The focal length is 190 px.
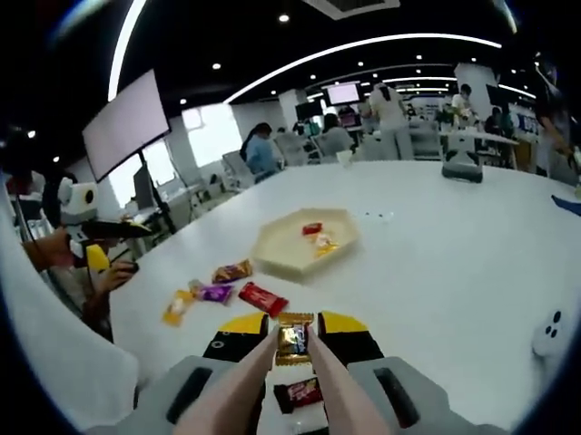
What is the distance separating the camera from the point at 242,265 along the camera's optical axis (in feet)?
1.012

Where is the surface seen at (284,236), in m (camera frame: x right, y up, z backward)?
(-0.017, -0.025, -0.365)

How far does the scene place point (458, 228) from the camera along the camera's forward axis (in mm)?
250

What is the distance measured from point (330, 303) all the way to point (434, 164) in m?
0.634

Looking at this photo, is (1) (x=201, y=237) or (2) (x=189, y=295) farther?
(1) (x=201, y=237)

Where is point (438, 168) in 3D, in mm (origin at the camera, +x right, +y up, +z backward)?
(488, 189, -495)

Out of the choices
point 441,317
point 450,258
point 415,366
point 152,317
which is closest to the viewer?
point 415,366

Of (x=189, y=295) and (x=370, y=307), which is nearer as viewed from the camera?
(x=370, y=307)

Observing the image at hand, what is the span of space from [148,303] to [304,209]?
1.269 ft

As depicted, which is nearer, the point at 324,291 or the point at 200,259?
the point at 324,291

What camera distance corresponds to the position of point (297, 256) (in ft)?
1.008

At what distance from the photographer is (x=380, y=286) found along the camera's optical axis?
0.714 ft

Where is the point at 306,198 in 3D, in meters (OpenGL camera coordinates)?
(0.033, 0.066, -0.502)

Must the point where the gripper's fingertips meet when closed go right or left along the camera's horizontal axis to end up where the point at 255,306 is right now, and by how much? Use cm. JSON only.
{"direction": "left", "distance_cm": 6.3}

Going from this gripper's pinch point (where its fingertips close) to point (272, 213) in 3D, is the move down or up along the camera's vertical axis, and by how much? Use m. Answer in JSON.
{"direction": "up", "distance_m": 0.081}

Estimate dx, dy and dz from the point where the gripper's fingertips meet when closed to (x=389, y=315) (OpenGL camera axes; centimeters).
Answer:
(9.7, -4.8, -5.1)

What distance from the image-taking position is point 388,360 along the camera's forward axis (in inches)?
2.06

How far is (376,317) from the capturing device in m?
0.183

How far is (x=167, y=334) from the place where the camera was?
20.9 cm

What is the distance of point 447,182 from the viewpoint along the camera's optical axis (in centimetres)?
39.9

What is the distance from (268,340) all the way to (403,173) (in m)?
0.595

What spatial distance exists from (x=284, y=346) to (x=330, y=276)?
0.178m

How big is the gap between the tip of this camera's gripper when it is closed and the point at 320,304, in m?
0.106

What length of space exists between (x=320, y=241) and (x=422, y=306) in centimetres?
19.6

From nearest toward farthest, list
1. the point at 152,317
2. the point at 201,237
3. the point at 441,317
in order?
1. the point at 441,317
2. the point at 152,317
3. the point at 201,237

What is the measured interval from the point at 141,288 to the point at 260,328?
1.379 ft

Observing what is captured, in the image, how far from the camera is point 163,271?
362 mm
